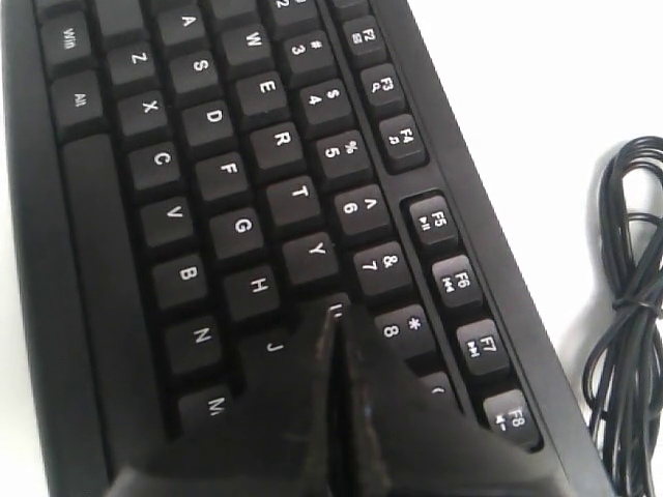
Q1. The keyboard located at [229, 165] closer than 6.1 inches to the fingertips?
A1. yes

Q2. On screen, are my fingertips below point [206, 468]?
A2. no

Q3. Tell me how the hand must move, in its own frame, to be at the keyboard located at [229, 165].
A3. 1.3 inches to the left, then 1.4 inches up, then 2.2 inches forward

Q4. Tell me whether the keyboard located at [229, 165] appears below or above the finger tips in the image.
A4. above

